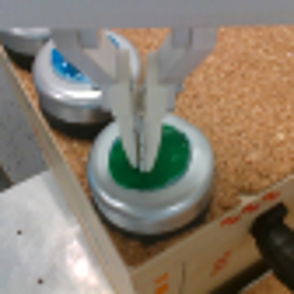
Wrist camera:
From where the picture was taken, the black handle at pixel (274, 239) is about 26 cm away.
